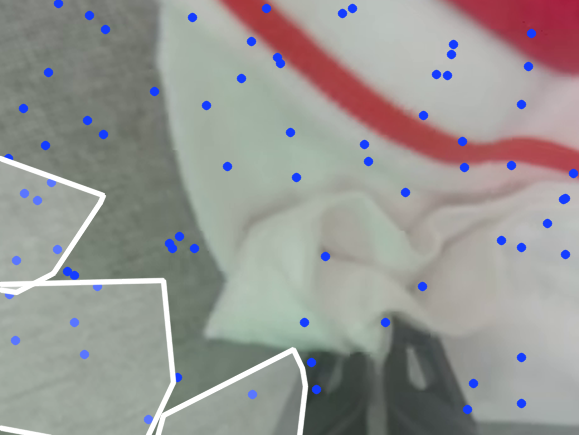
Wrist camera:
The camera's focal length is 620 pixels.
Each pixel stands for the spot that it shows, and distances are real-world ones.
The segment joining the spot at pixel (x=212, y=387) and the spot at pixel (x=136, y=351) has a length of 12 mm.
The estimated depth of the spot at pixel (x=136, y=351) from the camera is 91 mm.
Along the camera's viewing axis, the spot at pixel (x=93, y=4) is 84 mm out.
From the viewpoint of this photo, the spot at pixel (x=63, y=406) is 91 mm away.
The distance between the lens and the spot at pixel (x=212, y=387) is 93 mm.
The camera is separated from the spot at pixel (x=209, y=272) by 91 mm.
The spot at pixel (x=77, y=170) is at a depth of 87 mm.
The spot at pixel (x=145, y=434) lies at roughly 93 mm from the camera.
